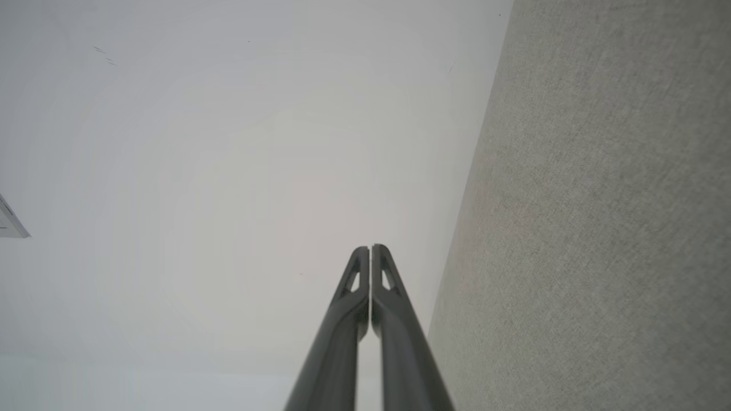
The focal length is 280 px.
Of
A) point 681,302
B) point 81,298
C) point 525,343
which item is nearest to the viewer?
point 681,302

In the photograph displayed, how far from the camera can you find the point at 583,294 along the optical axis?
170 mm

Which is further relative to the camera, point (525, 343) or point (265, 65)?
point (265, 65)

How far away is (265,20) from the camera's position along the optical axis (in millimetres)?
461

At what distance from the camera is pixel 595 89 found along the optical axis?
0.167 meters

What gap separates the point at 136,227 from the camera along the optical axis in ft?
2.030

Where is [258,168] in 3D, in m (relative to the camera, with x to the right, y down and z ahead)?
(-0.224, -0.077, 0.577)

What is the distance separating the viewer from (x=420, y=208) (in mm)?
643

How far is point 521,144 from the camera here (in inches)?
9.83

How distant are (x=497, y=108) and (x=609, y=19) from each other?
155mm

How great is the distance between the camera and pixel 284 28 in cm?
46.8

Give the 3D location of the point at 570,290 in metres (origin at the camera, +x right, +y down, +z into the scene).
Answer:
(0.132, 0.055, 0.181)

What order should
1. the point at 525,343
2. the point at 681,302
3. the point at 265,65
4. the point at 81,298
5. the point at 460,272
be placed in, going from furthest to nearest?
the point at 81,298, the point at 265,65, the point at 460,272, the point at 525,343, the point at 681,302

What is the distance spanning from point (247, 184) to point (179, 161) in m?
0.137

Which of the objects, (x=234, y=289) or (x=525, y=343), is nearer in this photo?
(x=525, y=343)

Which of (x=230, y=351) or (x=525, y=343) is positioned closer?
(x=525, y=343)

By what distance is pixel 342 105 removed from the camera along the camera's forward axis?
1.746 feet

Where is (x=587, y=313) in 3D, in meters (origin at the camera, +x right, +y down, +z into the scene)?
(0.133, 0.065, 0.167)

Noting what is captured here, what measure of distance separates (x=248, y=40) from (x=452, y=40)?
35.0cm

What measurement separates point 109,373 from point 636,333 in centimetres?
119.8

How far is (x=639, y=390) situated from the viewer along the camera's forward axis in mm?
133

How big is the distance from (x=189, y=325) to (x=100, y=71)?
0.641 metres

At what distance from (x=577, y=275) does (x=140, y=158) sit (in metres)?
0.701
